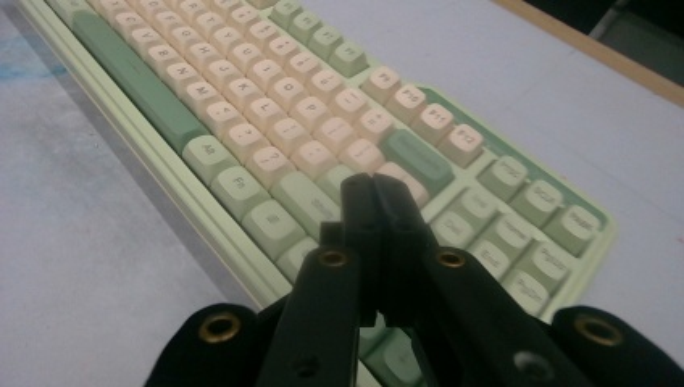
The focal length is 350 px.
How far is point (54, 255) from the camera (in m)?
0.149
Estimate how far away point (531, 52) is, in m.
0.324
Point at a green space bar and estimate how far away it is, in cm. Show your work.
Pixel: (179, 126)
Endpoints: (124, 89), (148, 67)
Apparent size = √((148 − 124)² + (89 − 67)²) = 33 px
Real size ≈ 1.7 cm
Depth = focal length × real size / apparent size = 350 × 1.7 / 33 = 18.0 cm
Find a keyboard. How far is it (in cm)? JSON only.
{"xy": [252, 105], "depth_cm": 17.8}
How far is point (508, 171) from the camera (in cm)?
16.9
